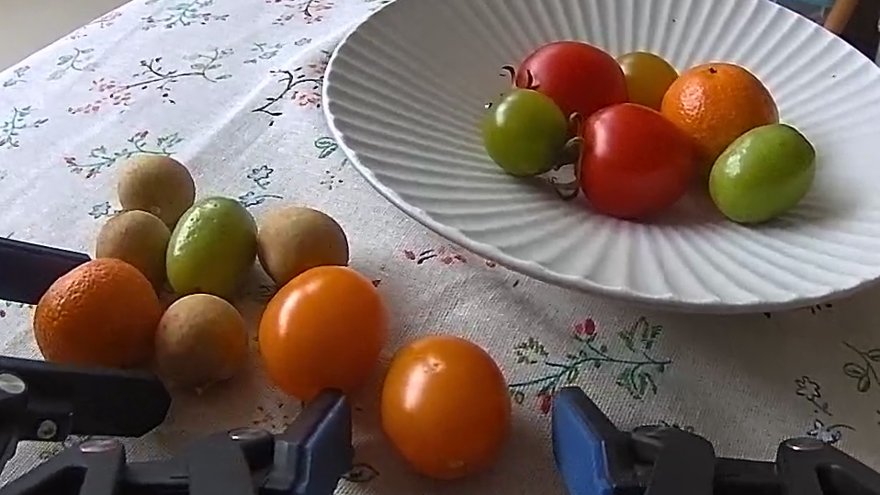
Q1. If I exchange the positions of the orange tomato seen at (443, 405) and the green fruit seen at (764, 173), which way does the orange tomato seen at (443, 405) travel in this photo, right or left?
A1. right

Q2. If crop_x is updated from the orange tomato seen at (443, 405)'s center x to the green fruit seen at (764, 173)'s center x, does the crop move toward the right or left?
A2. right

